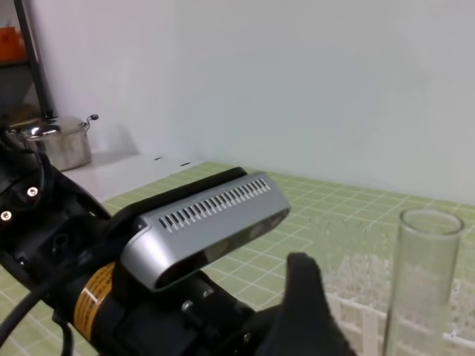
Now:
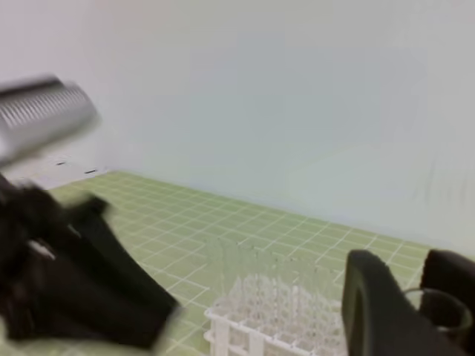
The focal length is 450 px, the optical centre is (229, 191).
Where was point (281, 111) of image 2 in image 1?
[374, 86]
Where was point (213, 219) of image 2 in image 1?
[308, 202]
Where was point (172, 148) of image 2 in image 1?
[262, 135]
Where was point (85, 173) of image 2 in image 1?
[181, 165]
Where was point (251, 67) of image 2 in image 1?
[339, 43]
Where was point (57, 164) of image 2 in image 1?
[155, 159]
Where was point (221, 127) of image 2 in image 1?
[311, 108]
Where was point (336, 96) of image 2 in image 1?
[435, 64]
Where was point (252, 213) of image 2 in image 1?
[349, 194]
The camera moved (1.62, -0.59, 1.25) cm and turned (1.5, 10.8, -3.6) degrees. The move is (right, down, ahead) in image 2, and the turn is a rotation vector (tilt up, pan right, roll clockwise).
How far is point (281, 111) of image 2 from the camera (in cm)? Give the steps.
Match in image 1: (374, 86)
Lens distortion: small
Without the rotation = (374, 86) rotated by (-1.5, -10.8, 3.6) degrees = (290, 109)
Disparity in x = 290 - 281 = 9 px, too small to triangulate
Depth ≈ 86.6 cm
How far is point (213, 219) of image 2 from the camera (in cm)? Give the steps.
Match in image 1: (308, 202)
Lens distortion: small
Without the rotation = (308, 202) rotated by (-1.5, -10.8, 3.6) degrees = (221, 216)
Disparity in x = 221 - 213 = 8 px, too small to triangulate
Depth ≈ 88.5 cm
